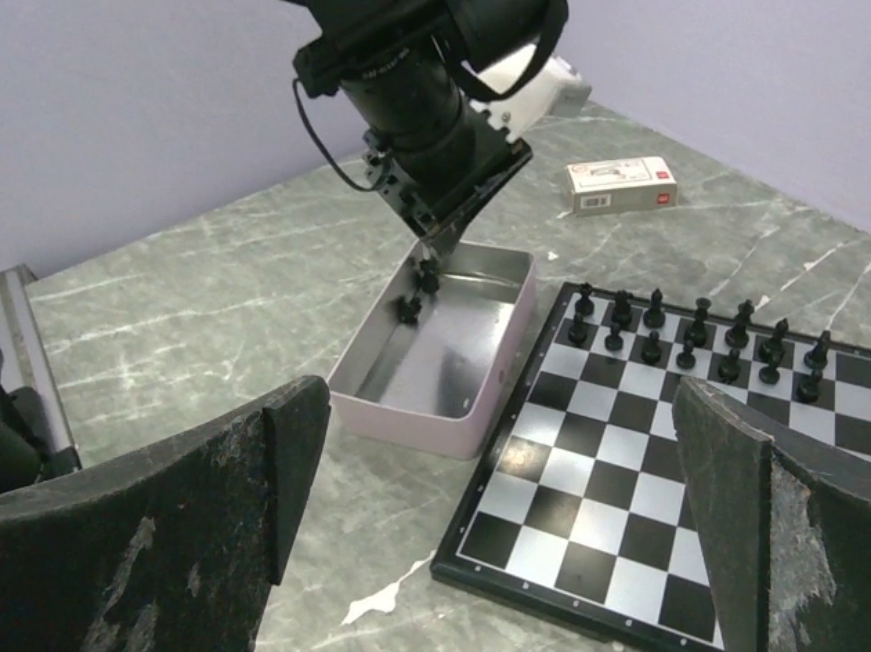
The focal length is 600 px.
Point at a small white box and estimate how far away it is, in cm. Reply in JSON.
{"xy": [620, 185], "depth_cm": 63.6}
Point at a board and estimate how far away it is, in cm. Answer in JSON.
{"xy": [570, 540], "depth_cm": 38.3}
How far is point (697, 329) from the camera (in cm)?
49.7
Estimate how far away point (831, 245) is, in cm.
60.7
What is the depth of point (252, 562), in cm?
10.9
